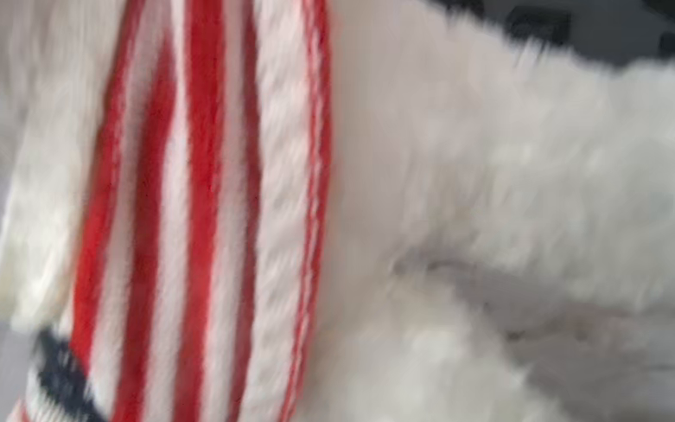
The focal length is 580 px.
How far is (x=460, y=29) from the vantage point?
131mm

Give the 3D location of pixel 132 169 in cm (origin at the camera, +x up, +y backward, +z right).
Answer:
(0.7, -10.1, -3.7)

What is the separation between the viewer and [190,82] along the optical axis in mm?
98

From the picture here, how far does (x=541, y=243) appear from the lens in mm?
135

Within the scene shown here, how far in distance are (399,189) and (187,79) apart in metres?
0.05

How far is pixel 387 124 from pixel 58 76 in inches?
2.50

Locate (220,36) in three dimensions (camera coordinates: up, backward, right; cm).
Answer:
(2.9, -10.1, -2.1)

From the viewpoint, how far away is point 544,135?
0.13m

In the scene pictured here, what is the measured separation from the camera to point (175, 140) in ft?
0.33

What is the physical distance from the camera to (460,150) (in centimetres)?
12.7

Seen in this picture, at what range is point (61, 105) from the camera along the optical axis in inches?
3.89

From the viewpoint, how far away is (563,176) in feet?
0.43

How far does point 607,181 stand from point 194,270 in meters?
0.09

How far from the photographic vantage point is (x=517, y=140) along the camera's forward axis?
0.425 ft

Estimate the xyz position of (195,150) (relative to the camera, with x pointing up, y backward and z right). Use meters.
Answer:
(0.010, -0.101, -0.026)
